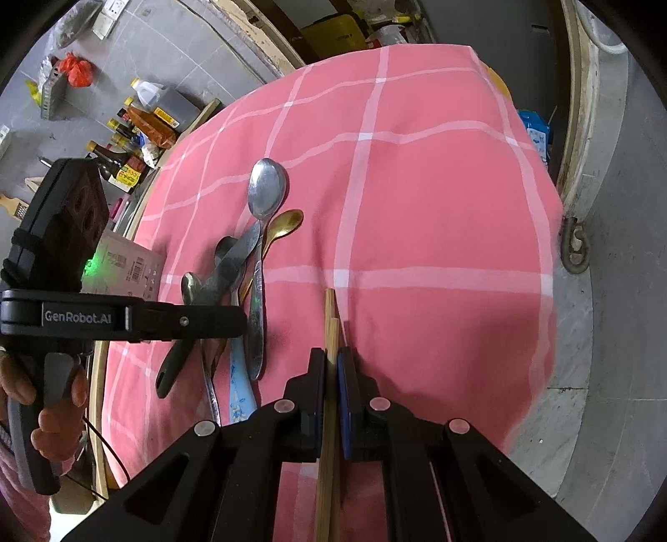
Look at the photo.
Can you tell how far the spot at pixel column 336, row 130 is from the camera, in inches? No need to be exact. 7 in.
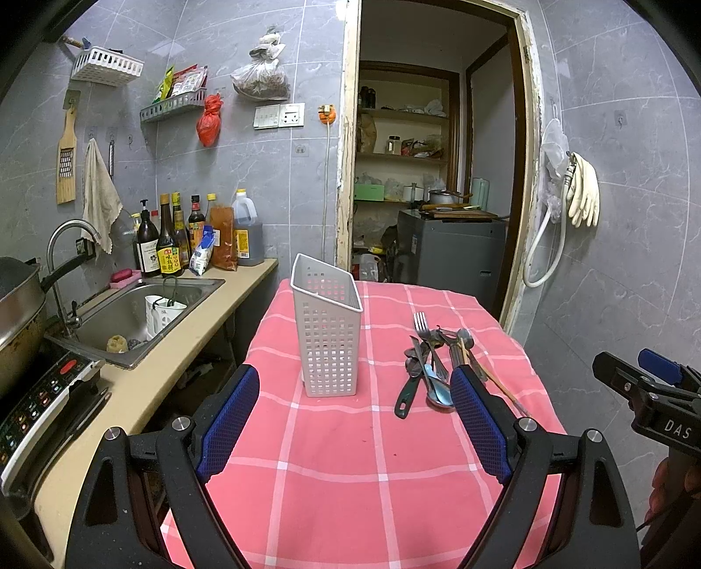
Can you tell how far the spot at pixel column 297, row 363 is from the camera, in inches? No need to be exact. 16 in.
